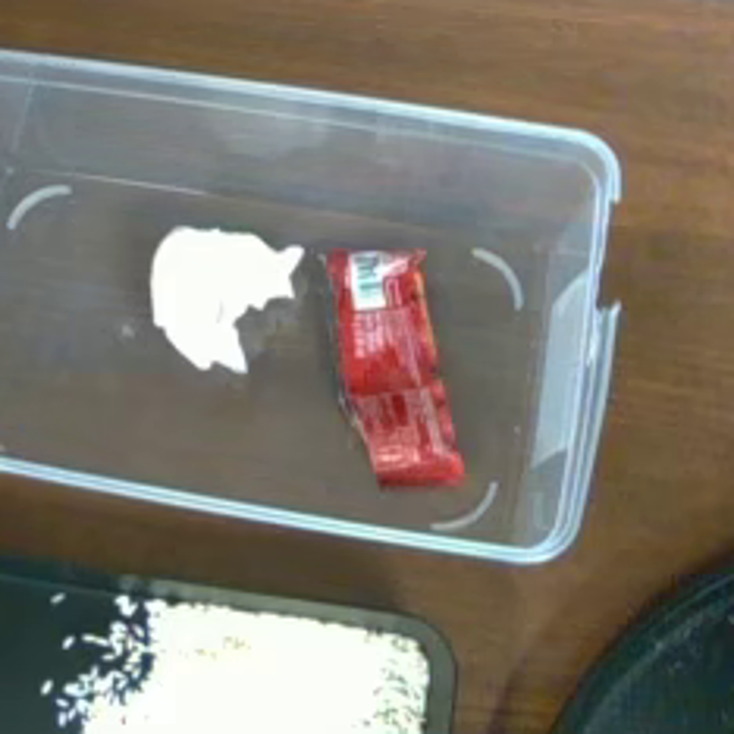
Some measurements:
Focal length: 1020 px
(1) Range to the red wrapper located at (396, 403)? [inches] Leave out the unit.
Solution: 19.5
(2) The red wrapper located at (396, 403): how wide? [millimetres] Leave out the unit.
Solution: 48
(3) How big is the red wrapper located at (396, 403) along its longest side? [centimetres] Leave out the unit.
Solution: 11.7
